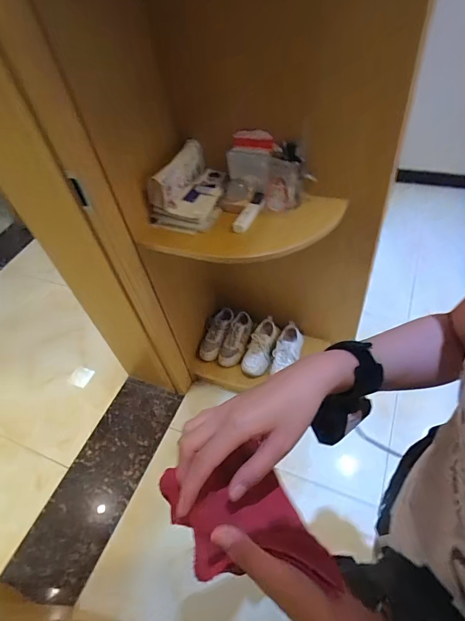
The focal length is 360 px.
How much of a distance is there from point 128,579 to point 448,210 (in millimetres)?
2056

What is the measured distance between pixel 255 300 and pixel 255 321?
11.3 cm

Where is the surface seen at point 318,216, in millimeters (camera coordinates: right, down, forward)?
(223, -244, 946)

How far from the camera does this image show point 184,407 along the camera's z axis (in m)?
1.447

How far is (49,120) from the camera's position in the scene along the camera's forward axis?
2.193 feet

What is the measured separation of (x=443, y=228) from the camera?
1814 millimetres

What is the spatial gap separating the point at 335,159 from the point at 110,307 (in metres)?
0.863

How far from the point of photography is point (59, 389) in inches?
60.72

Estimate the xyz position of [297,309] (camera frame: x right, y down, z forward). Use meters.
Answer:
(0.254, -0.005, 1.434)

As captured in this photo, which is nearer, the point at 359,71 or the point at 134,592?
the point at 359,71

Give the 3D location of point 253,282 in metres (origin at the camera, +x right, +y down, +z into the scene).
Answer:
(0.075, -0.103, 1.325)

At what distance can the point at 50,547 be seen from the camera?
1.195 m

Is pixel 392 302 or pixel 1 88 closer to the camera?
pixel 1 88

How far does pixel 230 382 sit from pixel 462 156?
1.644m

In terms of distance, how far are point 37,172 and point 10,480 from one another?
114.0 cm

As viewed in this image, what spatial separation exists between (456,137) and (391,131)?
3.673 ft

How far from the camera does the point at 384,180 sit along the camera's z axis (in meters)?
1.091

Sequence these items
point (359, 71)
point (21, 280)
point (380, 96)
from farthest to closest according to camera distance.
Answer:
point (21, 280) > point (380, 96) > point (359, 71)

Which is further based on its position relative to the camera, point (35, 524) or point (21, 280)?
point (21, 280)

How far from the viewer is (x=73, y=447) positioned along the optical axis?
4.644 feet

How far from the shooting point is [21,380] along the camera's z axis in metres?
1.548

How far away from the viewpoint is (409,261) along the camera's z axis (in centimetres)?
179.0

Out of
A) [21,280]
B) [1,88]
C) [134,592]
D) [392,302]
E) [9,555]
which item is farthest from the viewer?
[21,280]
